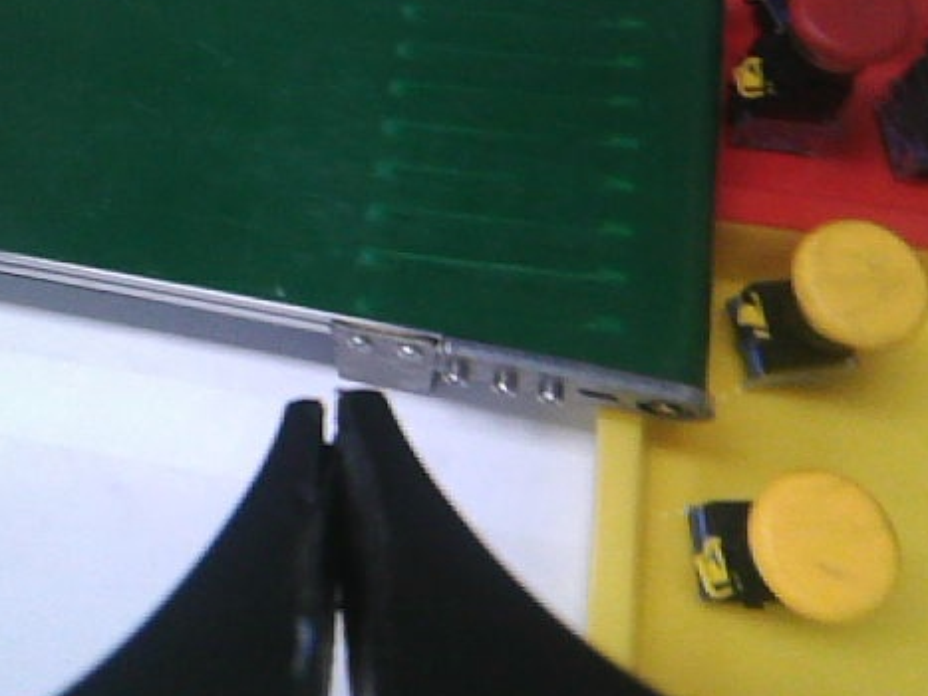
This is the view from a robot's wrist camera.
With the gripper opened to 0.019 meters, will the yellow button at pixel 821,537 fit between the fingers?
no
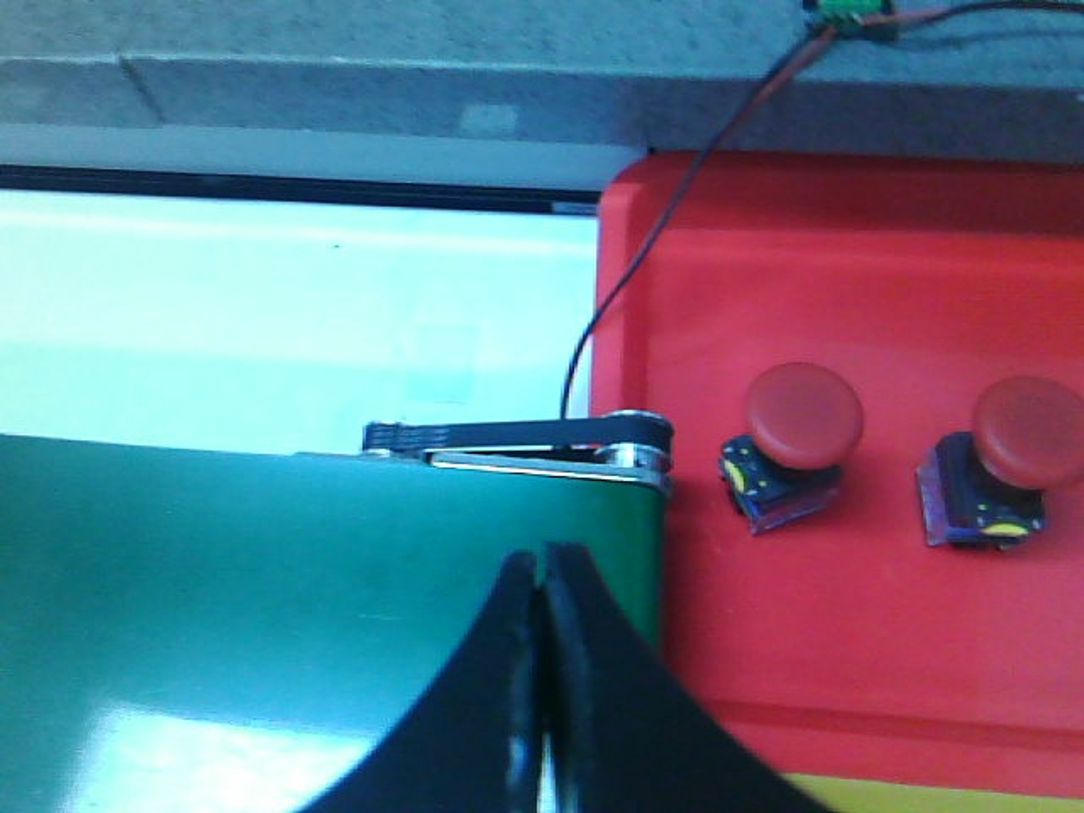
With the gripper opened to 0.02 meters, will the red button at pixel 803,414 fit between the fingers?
no
